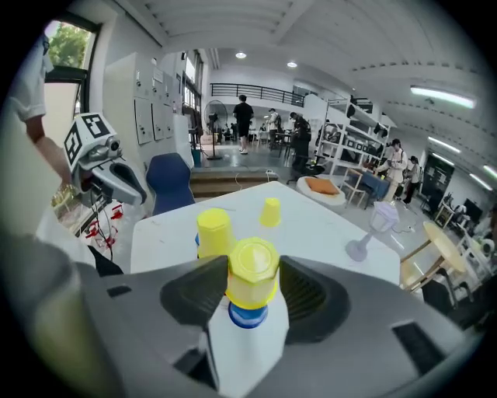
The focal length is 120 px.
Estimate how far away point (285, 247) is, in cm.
30.5
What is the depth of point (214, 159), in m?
2.879
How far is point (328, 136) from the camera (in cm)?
212.6
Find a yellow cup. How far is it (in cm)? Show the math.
Pixel: (272, 213)
Edge pixels: (270, 197), (270, 226)
Apparent size = 226 − 197 = 29 px
Physical size ≈ 9.2 cm
Depth = focal length × physical size ÷ apparent size = 120 × 9.2 ÷ 29 = 38.1 cm
